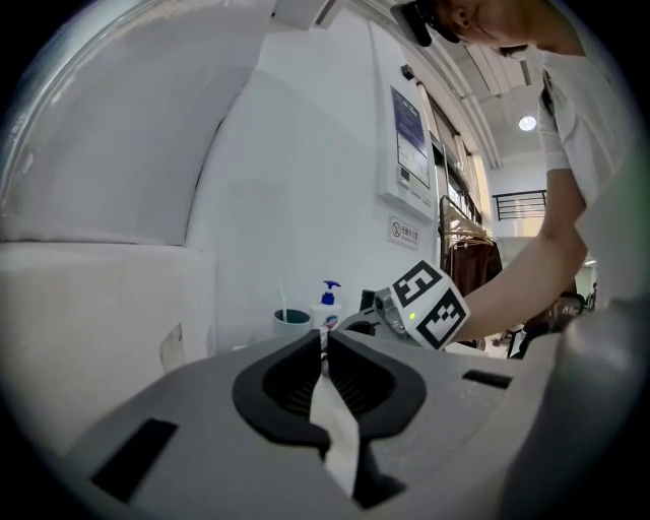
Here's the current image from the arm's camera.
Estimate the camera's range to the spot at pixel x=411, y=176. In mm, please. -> 639
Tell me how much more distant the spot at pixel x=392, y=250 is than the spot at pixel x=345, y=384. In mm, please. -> 557
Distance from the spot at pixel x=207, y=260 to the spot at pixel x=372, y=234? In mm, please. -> 534
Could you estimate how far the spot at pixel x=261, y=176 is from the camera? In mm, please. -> 373
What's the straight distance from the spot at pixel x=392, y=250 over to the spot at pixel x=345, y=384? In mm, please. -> 637
